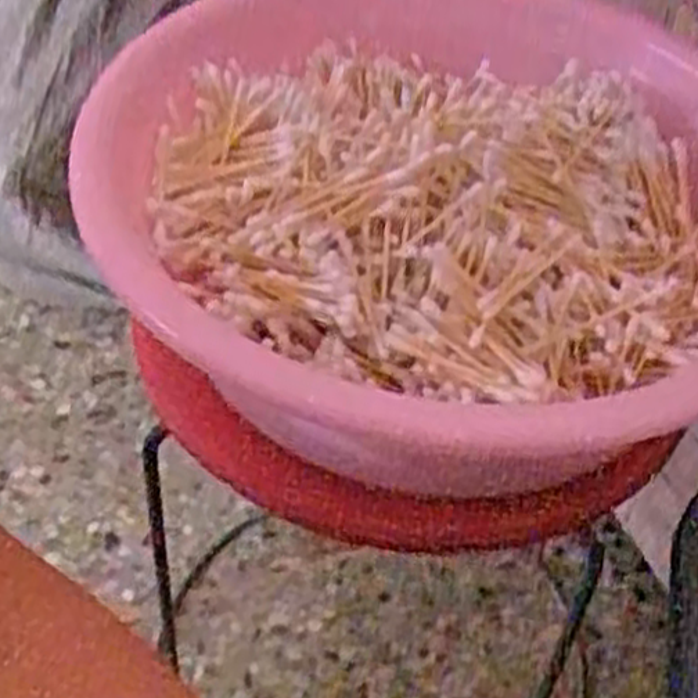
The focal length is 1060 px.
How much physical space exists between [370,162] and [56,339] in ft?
2.291

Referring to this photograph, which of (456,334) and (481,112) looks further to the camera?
(481,112)

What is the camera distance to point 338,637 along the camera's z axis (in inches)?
35.88

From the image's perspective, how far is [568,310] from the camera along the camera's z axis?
0.475 m

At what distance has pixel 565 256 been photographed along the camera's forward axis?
48.4 centimetres

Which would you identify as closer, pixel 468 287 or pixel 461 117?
pixel 468 287

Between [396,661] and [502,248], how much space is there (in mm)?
517

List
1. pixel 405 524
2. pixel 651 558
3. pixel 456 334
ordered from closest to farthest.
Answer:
1. pixel 456 334
2. pixel 405 524
3. pixel 651 558

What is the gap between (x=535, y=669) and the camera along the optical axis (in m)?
0.892

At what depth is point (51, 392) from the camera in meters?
1.073

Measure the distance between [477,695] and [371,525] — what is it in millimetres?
444

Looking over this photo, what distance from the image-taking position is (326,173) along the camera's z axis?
48.6 cm

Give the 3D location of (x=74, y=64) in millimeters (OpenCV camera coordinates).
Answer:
(-246, -256, 982)

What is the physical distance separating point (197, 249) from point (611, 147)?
0.695 feet

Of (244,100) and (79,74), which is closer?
(244,100)

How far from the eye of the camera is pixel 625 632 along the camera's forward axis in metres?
0.909

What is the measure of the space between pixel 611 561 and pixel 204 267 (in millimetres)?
601

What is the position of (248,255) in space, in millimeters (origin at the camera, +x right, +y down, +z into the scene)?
(-43, -40, 465)

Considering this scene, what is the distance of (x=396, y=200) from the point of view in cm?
46.3

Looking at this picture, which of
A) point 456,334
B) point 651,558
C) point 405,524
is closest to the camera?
point 456,334

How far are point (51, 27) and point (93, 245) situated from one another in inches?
23.72

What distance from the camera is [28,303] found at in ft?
3.650

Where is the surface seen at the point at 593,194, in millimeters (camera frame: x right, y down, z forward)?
(121, -76, 519)
